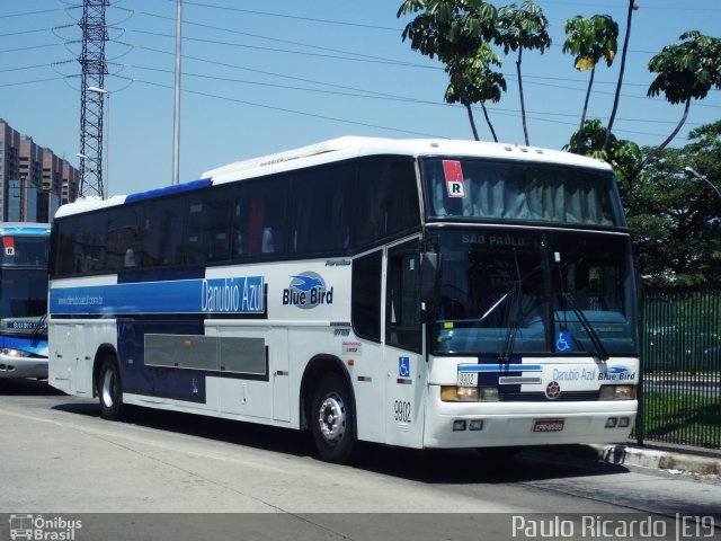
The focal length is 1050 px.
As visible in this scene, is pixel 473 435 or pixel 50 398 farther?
pixel 50 398

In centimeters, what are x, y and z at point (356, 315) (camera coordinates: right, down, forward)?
(-5, 51, 1214)

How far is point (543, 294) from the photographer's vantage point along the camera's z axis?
11242 millimetres

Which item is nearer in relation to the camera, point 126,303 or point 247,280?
point 247,280

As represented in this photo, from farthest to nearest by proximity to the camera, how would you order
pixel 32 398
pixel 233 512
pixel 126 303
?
pixel 32 398, pixel 126 303, pixel 233 512

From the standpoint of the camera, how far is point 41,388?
27578 millimetres

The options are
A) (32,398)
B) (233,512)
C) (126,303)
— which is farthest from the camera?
(32,398)

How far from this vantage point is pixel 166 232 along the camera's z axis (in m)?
16.5

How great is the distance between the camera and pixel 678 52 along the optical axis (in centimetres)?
1764

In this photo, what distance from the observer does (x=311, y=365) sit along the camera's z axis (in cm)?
1309

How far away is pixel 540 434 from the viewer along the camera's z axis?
1123cm

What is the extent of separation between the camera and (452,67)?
810 inches

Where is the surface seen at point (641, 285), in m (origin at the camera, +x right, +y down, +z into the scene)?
(3.36, 0.18, 12.58)

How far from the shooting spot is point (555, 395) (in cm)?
1123

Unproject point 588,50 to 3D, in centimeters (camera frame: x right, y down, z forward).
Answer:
(432, -417, 1995)

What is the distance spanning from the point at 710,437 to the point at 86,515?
8.15 metres

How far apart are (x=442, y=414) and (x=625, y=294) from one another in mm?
2640

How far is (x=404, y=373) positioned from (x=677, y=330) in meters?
4.16

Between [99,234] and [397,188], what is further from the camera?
[99,234]

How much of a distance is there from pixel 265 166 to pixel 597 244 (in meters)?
4.95

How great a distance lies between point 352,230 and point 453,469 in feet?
10.2

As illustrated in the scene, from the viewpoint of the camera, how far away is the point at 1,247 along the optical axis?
79.3 feet

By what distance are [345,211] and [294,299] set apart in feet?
5.01
